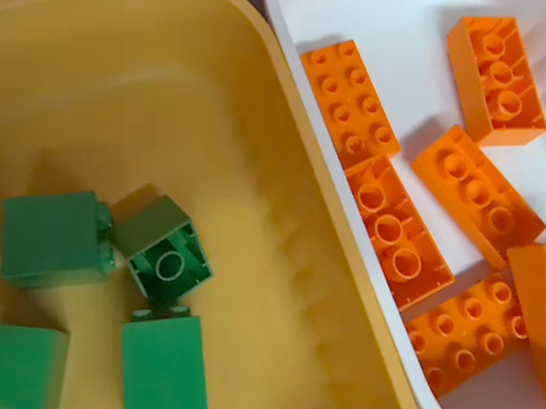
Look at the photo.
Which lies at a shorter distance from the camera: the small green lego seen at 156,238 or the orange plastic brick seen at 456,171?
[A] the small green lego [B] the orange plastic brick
A

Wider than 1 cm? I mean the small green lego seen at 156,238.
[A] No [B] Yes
B

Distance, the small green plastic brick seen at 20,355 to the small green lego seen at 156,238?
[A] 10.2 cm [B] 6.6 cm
B

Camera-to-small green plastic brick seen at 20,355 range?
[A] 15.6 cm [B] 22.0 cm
B

